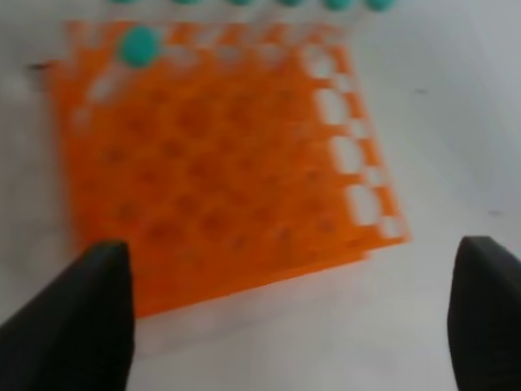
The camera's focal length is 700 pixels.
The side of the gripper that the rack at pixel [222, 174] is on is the left.
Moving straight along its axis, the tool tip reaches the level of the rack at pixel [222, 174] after 28.8 centimeters.
